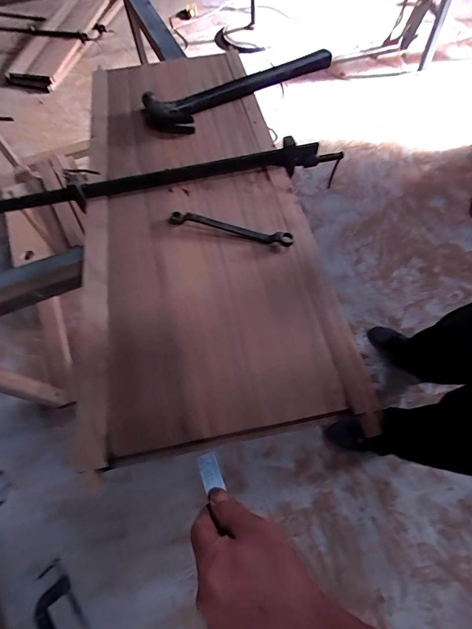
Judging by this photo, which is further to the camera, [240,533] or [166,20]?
[166,20]

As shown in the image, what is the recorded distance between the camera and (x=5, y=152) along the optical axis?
48.81 inches

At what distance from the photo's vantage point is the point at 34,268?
1.626 feet

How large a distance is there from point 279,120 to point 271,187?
4.797ft

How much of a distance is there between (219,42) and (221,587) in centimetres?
267.8

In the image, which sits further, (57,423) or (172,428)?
(57,423)

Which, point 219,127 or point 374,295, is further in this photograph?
point 374,295

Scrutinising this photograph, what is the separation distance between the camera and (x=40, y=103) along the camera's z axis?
167.1 centimetres

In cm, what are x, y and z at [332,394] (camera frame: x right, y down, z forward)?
(11.5, 9.4, 36.1)

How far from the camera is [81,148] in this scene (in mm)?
1347

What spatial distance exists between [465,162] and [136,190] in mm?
1704

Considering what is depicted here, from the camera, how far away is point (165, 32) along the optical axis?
0.773 meters

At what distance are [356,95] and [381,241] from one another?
0.996 meters

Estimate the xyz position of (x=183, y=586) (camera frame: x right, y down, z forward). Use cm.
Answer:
(-15.0, 78.3, 87.9)

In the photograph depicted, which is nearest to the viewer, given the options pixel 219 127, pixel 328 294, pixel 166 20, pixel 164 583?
pixel 328 294

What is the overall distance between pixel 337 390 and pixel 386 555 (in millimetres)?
886

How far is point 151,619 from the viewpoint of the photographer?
33.83 inches

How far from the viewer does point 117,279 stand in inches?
17.13

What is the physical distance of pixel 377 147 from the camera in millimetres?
1556

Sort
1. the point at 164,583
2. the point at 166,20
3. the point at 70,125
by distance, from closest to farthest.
1. the point at 164,583
2. the point at 70,125
3. the point at 166,20

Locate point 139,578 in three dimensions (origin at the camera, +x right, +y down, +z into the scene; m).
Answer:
(-0.281, 0.765, 0.885)

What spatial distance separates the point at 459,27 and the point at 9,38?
271.1 cm

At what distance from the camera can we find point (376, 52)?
1850 millimetres
